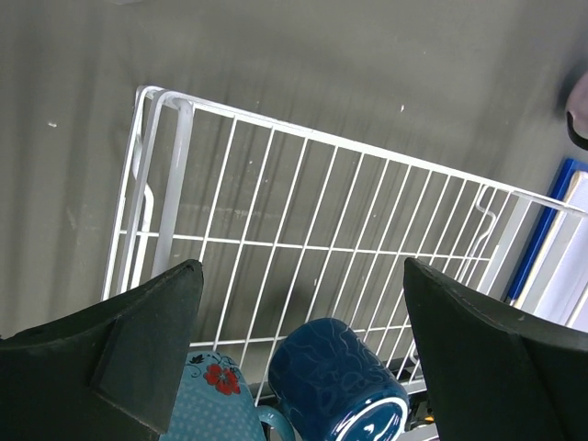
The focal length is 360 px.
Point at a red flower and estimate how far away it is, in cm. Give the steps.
Pixel: (219, 377)
Endpoints: (207, 371), (239, 387)
Span in pixels = sqrt((239 - 207)**2 + (387 - 371)**2) = 36 px
Physical span ~ 2.5 cm
Distance = focal length * physical span / span in pixels = 360 * 2.5 / 36 = 25.0 cm
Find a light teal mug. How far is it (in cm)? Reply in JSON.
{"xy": [215, 408], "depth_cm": 22.3}
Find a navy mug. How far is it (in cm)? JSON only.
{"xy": [337, 394], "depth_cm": 24.7}
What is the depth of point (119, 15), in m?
0.209
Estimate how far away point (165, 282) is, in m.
0.114
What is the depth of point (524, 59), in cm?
39.2
